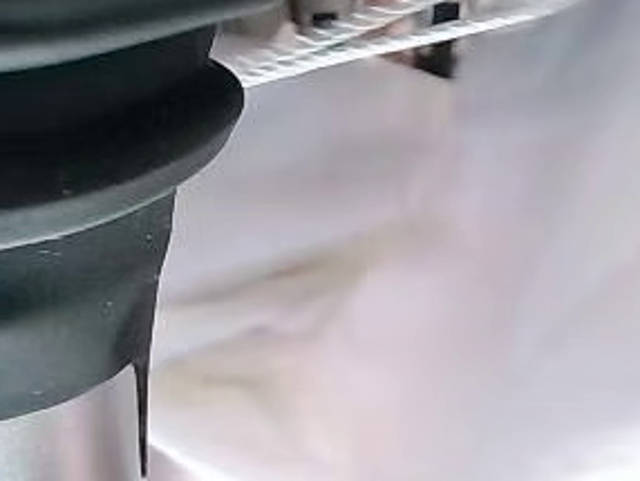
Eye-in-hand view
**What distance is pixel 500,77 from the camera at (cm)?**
13.9 centimetres.

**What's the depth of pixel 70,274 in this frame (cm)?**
6.6 centimetres.

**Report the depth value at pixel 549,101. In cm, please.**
13.4 centimetres.

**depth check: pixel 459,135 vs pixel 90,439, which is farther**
Pixel 459,135.

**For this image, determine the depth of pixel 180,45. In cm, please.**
6.4 centimetres.

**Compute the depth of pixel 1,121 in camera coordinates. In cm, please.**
5.5 centimetres.

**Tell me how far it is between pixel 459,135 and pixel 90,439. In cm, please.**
9.3 centimetres.

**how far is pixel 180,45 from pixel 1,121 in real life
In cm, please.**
1.7 centimetres.

